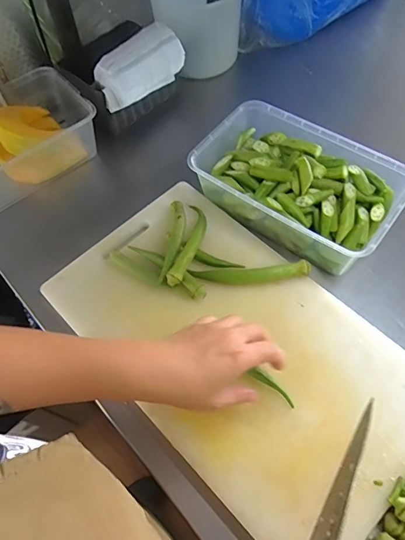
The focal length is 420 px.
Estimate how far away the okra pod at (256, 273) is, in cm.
50.1
